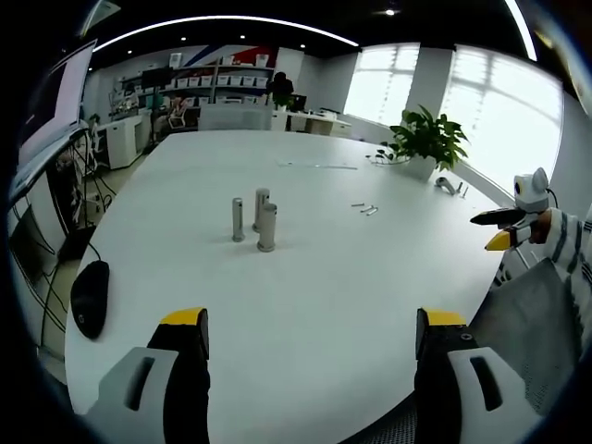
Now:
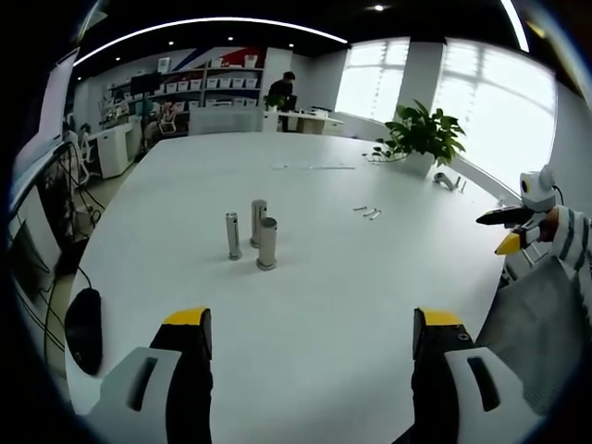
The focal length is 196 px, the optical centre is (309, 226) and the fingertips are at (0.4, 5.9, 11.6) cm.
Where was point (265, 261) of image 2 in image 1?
[265, 244]
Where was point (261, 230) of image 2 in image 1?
[263, 215]
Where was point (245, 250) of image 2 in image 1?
[248, 233]
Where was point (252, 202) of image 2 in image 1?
[256, 190]
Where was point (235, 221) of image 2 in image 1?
[240, 205]
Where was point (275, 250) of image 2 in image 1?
[274, 234]
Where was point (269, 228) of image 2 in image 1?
[270, 212]
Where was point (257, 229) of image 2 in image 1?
[260, 215]
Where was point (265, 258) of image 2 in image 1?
[265, 241]
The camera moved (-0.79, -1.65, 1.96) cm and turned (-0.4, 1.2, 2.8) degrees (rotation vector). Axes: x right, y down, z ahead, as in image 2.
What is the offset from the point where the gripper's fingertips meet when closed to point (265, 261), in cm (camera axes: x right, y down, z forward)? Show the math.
In image 1: (265, 244)
Lens distortion: small
Without the rotation = (265, 244) rotated by (0.4, -1.2, -2.8) degrees = (262, 245)
Shift in y = 245 - 261 = -16 px
Pixels from centre = 245 - 226 = 19 px
Depth = (focal length * move down - pixels from centre * move ahead) / shift = (196 * (-1.65) - 19 * 1.96) / (-16) = (-323.4 - 37.24) / (-16) = -360.64 / (-16) = 22.5 cm
Right of the camera = (x - centre x) * depth / focal length = (265 - 309) * 22.5 / 196 = -5.1 cm
Down from the camera = (y - centre y) * depth / focal length = (261 - 226) * 22.5 / 196 = 4.0 cm
From the fingertips = (right, down, depth) - fingertips = (-5.1, 4.0, 22.5) - (0.4, 5.9, 11.6) = (-5.5, -1.9, 10.9) cm
Would the fingertips close on that exact spot? no
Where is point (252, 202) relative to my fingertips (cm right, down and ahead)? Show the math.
In image 1: (256, 190)
Lens distortion: small
Without the rotation = (256, 190) rotated by (0.4, -1.2, -2.8) degrees = (250, 191)
Shift in y = 191 - 202 = -11 px
Pixels from centre = 191 - 226 = -35 px
Depth = (focal length * move down - pixels from centre * move ahead) / shift = (196 * (-1.65) - (-35) * 1.96) / (-11) = (-323.4 - (-68.6)) / (-11) = -254.8 / (-11) = 23.2 cm
Right of the camera = (x - centre x) * depth / focal length = (252 - 309) * 23.2 / 196 = -6.7 cm
Down from the camera = (y - centre y) * depth / focal length = (202 - 226) * 23.2 / 196 = -2.8 cm
From the fingertips = (right, down, depth) - fingertips = (-6.7, -2.8, 23.2) - (0.4, 5.9, 11.6) = (-7.1, -8.7, 11.6) cm
Would the fingertips close on that exact spot? no
